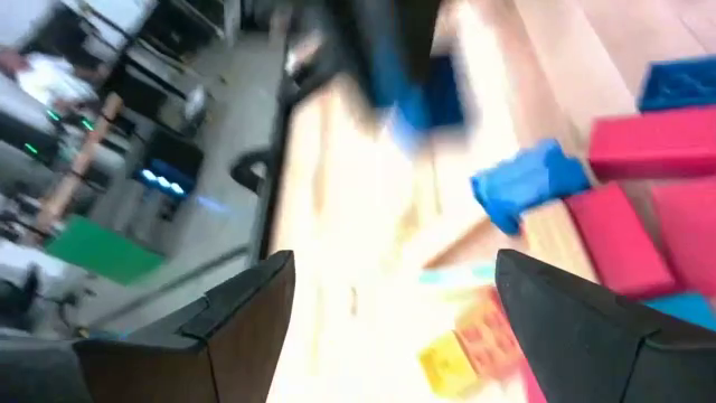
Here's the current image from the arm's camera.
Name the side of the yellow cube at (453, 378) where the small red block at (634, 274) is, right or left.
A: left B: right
B
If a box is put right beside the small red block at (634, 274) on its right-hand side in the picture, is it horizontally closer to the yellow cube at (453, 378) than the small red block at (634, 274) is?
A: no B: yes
A
